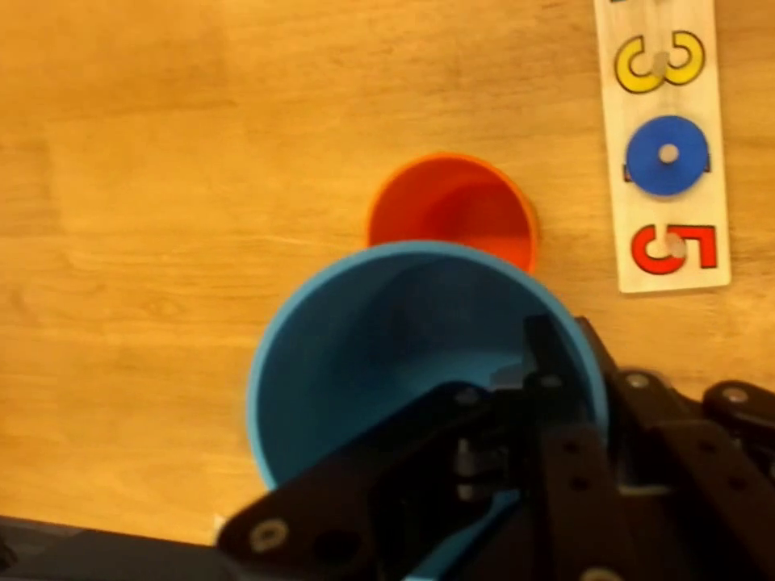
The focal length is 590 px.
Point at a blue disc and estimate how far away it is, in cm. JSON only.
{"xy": [663, 178], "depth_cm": 29.1}
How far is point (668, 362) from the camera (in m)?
0.32
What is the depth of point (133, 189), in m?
0.40
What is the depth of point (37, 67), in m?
0.40
